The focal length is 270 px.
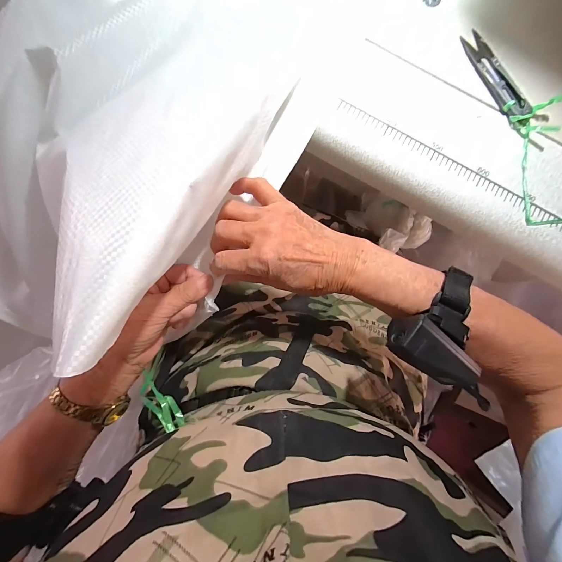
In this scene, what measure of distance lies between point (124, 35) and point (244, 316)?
29.8cm

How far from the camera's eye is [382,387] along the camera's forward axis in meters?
0.313

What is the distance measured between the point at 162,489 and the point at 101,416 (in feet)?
0.341

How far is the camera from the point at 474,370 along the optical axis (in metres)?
0.206

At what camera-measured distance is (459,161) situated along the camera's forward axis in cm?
25.8

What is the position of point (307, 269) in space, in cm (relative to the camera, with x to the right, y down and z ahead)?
(2.2, -0.9, 22.9)

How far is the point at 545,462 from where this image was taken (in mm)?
179

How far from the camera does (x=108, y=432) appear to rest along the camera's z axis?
310mm

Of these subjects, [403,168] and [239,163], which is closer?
[239,163]

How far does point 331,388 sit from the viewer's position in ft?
0.937

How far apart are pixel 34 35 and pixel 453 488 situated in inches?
18.34

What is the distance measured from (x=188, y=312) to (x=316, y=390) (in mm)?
150

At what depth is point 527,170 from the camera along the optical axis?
0.257 meters

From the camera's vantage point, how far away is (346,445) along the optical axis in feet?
0.592

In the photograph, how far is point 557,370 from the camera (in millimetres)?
198

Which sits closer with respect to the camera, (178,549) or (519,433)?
(178,549)

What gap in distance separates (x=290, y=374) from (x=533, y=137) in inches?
13.03

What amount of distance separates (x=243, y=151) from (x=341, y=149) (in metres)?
0.127

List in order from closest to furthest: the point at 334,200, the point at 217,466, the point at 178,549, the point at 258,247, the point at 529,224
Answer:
1. the point at 178,549
2. the point at 217,466
3. the point at 258,247
4. the point at 529,224
5. the point at 334,200

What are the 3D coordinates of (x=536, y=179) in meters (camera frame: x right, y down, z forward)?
(0.242, -0.096, 0.257)

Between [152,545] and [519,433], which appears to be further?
[519,433]

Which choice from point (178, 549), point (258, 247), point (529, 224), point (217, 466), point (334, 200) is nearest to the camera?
point (178, 549)

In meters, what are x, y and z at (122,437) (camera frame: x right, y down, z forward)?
(-0.182, 0.179, 0.312)
